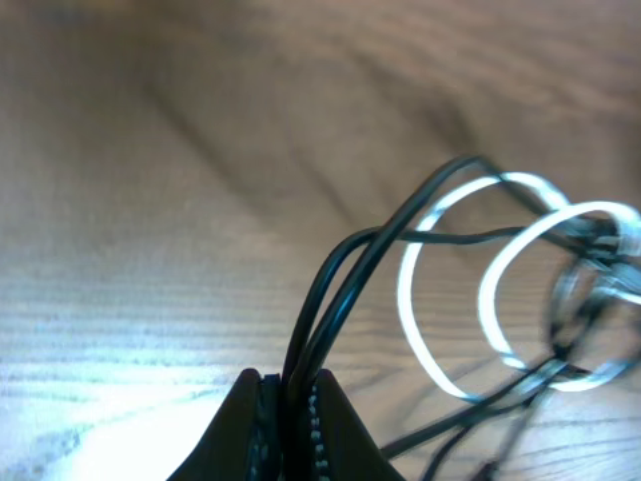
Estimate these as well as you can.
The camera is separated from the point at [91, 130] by 0.194 m.
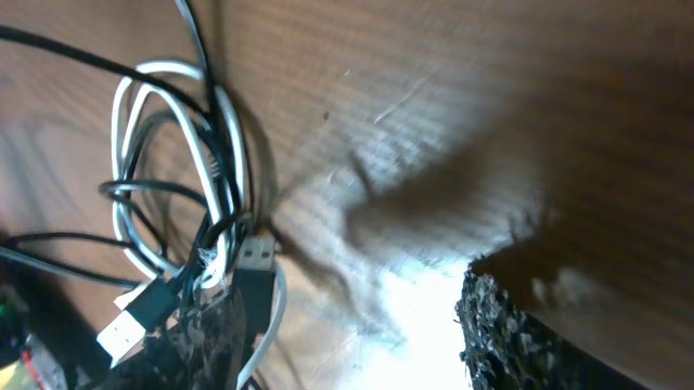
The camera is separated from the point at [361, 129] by 0.099 m.
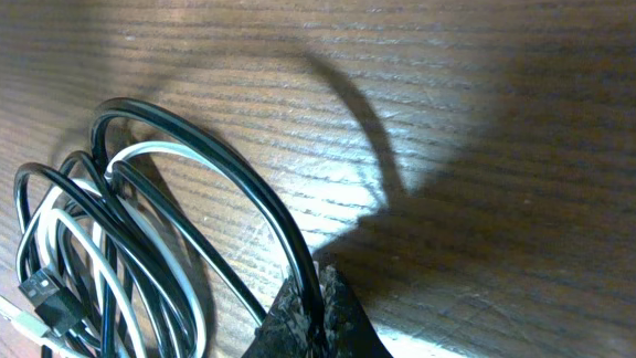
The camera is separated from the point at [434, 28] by 0.071 m.
